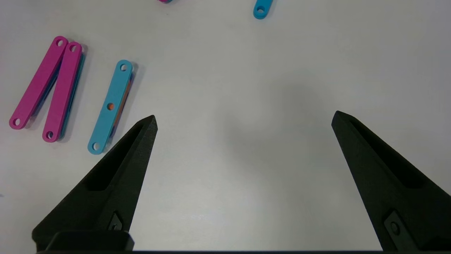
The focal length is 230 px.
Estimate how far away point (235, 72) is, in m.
0.28
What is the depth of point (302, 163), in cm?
25.8
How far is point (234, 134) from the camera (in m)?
0.27
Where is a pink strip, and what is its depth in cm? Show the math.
Location: (25, 108)
Endpoints: (14, 128), (64, 37)
Apparent size = sqrt((64 - 14)^2 + (128 - 37)^2) = 104 px
Actual size: about 12.7 cm
Depth = focal length * actual size / apparent size = 230 * 12.7 / 104 = 28.1 cm
